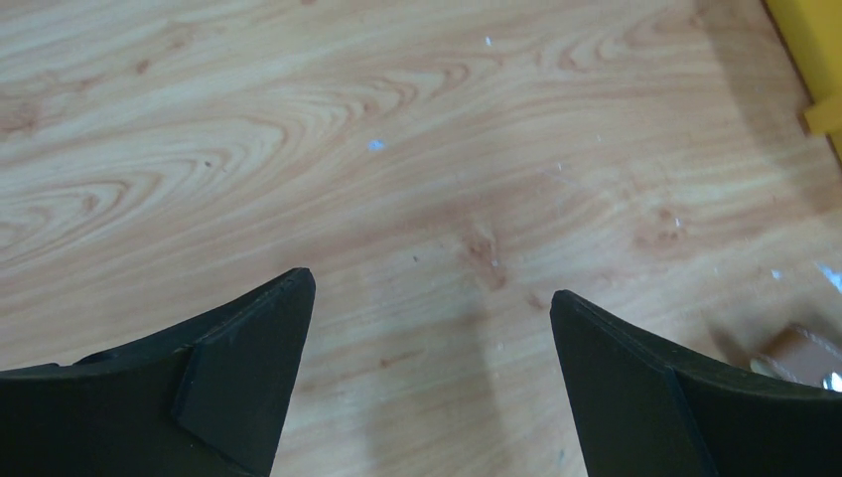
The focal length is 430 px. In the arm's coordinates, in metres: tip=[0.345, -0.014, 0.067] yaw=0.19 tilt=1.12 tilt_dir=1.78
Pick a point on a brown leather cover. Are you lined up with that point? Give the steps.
Brown leather cover: at (799, 358)
Going straight down, the gripper lands at: (432, 310)
Gap right in the image ≈ 0.156 m
Gap up in the image ≈ -0.019 m
Image right, in the arm's axes = (cos(yaw), sin(yaw)) = (cos(0.19), sin(0.19)) = (0.982, 0.189)
Image up, in the arm's axes = (-sin(yaw), cos(yaw)) = (-0.189, 0.982)
Move = gap right · image right + gap up · image up = 0.156 · (0.982, 0.189) + (-0.019) · (-0.189, 0.982) = (0.157, 0.011) m
Target = tip + move = (0.345, -0.014) + (0.157, 0.011) = (0.502, -0.003) m
Length of the move = √(0.157² + 0.011²) = 0.157 m
Lined up (within 0.02 m)? 0.157 ≥ 0.02, so no
